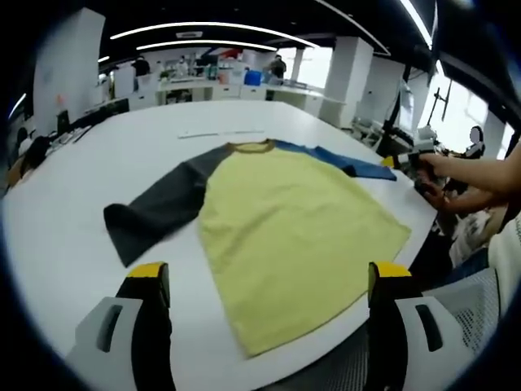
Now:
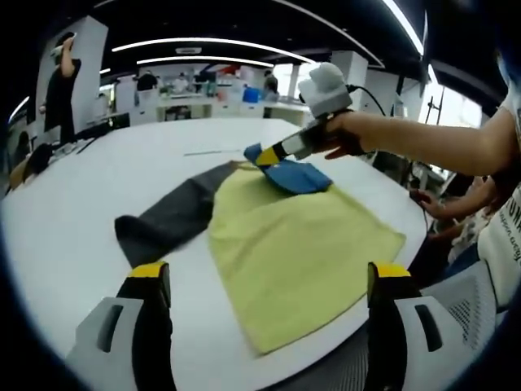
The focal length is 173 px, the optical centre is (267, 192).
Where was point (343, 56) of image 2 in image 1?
[348, 42]
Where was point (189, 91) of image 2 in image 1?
[190, 75]
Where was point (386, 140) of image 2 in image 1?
moved
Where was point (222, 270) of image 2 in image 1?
[213, 263]
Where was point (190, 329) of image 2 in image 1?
[178, 326]
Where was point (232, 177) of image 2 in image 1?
[228, 161]
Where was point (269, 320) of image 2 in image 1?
[261, 319]
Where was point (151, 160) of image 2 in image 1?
[146, 145]
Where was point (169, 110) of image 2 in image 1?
[170, 94]
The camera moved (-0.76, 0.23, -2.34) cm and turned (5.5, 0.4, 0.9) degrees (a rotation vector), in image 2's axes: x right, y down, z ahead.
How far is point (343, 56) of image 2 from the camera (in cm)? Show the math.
Same point in image 1: (348, 42)
Lens distortion: too large to triangulate
Estimated depth ≈ 311.2 cm
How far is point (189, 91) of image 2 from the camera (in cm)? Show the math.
Same point in image 1: (190, 75)
Lens distortion: too large to triangulate
Estimated depth ≈ 475.3 cm
